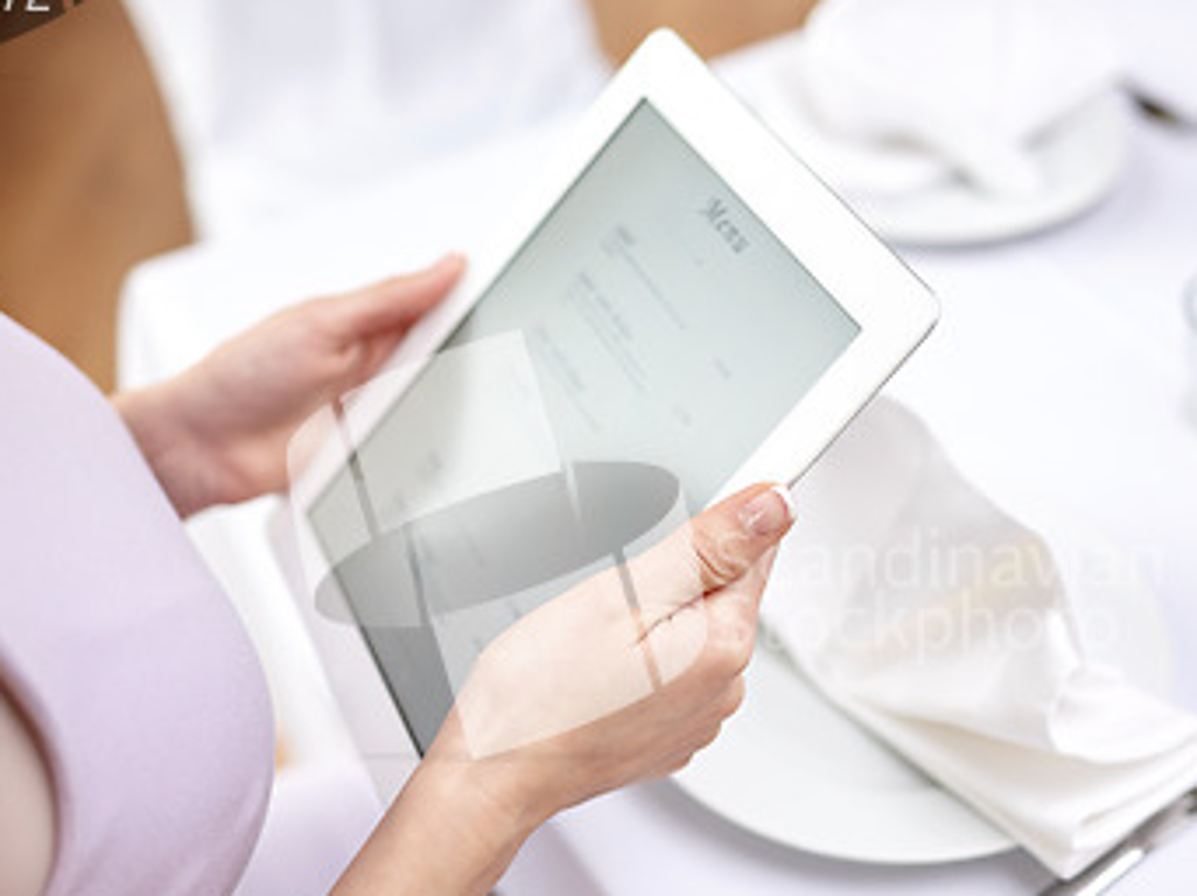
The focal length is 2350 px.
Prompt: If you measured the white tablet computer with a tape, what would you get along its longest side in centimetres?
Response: 26.2 centimetres

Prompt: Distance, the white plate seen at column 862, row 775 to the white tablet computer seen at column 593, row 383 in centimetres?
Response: 18.4 centimetres

